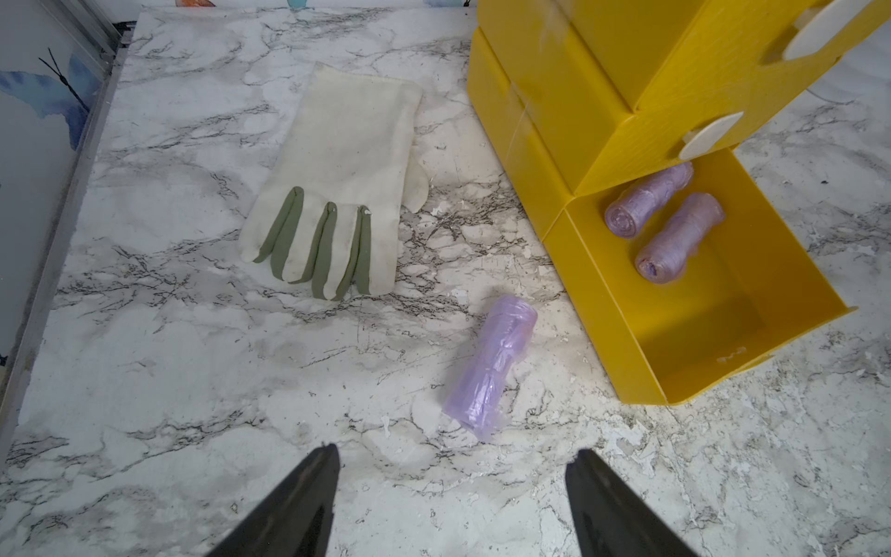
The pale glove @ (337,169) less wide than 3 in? No
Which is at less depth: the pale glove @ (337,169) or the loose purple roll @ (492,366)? The loose purple roll
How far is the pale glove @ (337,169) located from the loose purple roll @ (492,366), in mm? 240 mm
